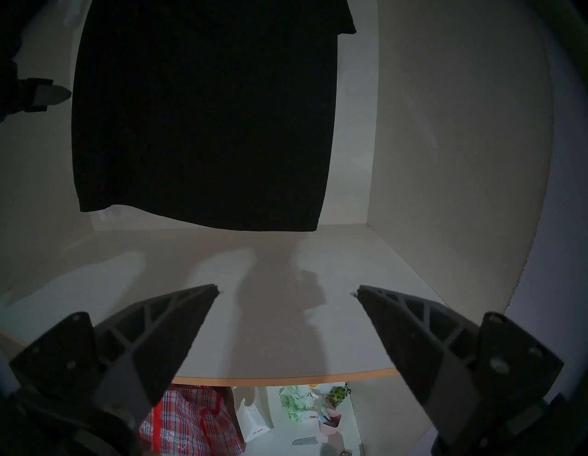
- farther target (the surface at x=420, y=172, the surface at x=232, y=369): surface at x=420, y=172
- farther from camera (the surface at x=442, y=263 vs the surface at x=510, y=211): surface at x=442, y=263
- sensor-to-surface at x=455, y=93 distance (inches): 13
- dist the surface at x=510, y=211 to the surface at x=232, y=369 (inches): 17
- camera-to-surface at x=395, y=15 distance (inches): 18
